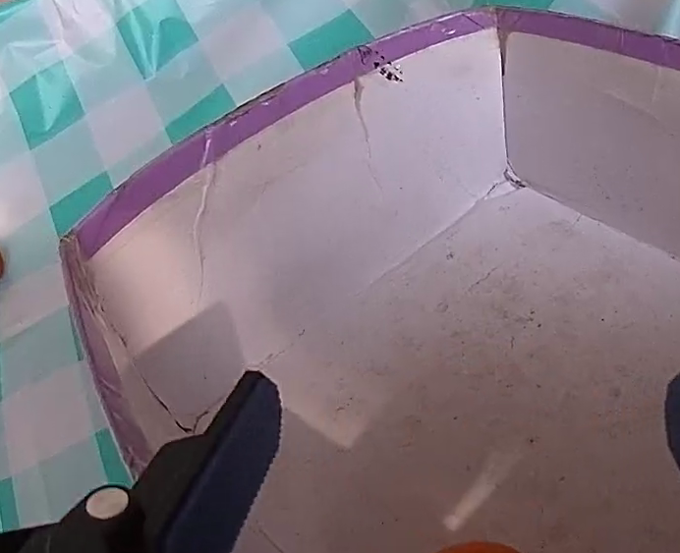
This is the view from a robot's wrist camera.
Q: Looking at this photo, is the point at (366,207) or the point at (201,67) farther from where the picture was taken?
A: The point at (201,67)
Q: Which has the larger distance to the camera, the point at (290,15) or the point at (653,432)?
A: The point at (290,15)
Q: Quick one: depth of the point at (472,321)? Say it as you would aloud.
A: Twenty-nine centimetres
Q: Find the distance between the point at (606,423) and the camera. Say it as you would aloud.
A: Twenty-three centimetres
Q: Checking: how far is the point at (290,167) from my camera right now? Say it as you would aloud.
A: Twenty-eight centimetres
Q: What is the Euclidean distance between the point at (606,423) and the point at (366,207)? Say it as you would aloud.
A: Sixteen centimetres
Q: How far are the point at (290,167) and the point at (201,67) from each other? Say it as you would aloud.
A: Twenty-one centimetres
